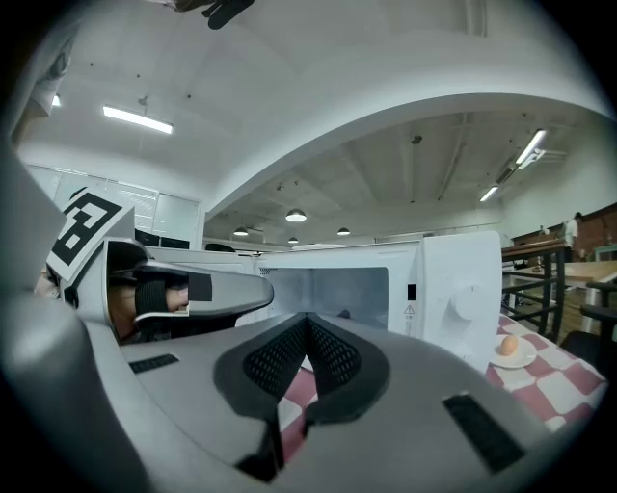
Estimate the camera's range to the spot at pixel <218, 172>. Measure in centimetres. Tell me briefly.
The distance between the lens and the spot at pixel <218, 172> is 275.8 centimetres.
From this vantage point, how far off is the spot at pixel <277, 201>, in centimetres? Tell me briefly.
In this image, the depth of the spot at pixel <277, 201> is roughly 424.0 centimetres.
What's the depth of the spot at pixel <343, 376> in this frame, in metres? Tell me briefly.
The camera sees the spot at pixel <343, 376> at a depth of 0.063 metres.
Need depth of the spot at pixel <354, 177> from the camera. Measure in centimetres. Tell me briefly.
From the viewpoint of this photo, the spot at pixel <354, 177> is 337.8 centimetres away.
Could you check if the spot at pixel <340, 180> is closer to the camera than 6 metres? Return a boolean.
True
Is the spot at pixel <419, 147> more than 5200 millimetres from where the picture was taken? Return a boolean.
False
